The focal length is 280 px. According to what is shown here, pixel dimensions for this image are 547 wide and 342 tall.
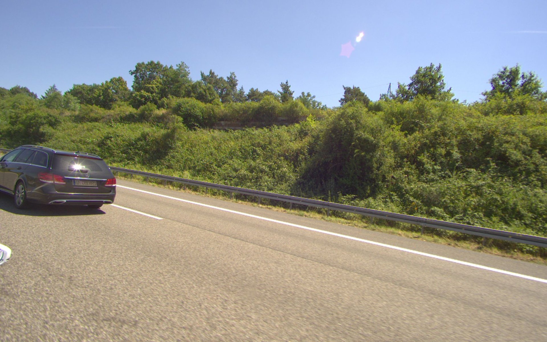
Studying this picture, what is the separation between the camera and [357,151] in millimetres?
15825

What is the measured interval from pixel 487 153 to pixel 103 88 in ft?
268

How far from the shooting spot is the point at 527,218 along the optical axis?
461 inches

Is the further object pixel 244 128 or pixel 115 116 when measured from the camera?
pixel 115 116

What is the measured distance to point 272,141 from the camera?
22564mm

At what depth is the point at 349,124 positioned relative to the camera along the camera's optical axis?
16.5 m

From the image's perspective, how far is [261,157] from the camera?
836 inches

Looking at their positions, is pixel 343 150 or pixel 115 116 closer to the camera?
pixel 343 150

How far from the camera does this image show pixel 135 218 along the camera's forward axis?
7410 mm

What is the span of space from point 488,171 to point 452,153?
7.18 feet

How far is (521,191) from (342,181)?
26.7 feet

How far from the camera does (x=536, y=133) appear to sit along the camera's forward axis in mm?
14593

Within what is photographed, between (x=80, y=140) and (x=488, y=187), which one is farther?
(x=80, y=140)

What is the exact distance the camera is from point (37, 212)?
6074 millimetres

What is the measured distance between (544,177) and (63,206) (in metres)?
18.4

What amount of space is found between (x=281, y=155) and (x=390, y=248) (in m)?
13.1

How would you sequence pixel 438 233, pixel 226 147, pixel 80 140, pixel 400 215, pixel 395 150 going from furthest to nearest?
pixel 80 140 → pixel 226 147 → pixel 395 150 → pixel 438 233 → pixel 400 215

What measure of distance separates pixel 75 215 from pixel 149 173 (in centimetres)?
1722

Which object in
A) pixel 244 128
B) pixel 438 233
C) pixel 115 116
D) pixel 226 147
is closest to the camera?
pixel 438 233

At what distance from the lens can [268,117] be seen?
2967 centimetres

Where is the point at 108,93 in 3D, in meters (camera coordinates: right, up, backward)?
(-42.15, 20.68, -71.09)

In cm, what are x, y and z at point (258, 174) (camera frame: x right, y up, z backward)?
(-107, 24, -1888)

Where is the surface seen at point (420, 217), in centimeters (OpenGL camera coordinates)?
(662, -172, -1279)
